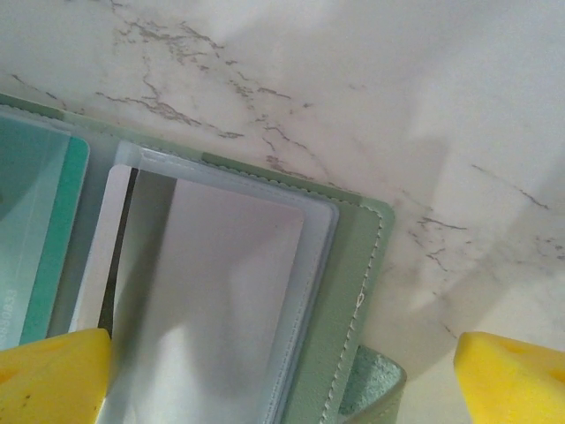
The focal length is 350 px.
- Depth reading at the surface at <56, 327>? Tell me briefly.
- Measured from the camera, the surface at <56, 327> is 0.097 meters away.
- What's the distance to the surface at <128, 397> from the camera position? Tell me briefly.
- The surface at <128, 397> appears at a camera distance of 0.096 meters.
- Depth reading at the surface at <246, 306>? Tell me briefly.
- The surface at <246, 306> sits 0.094 meters from the camera.
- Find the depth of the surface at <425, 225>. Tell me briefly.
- The range from the camera to the surface at <425, 225> is 0.102 meters.
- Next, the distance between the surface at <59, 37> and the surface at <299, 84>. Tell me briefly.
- The distance separating the surface at <59, 37> and the surface at <299, 84> is roughly 0.076 meters.
